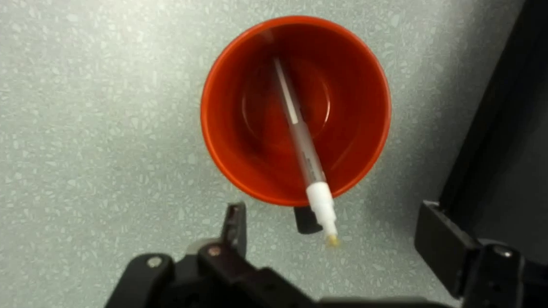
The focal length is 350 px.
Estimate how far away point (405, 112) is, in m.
0.25
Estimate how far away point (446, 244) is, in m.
0.14
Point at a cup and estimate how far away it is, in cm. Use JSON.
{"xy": [358, 106], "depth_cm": 19.2}
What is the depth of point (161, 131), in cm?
25.5
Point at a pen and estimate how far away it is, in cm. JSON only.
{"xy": [321, 200], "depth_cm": 16.4}
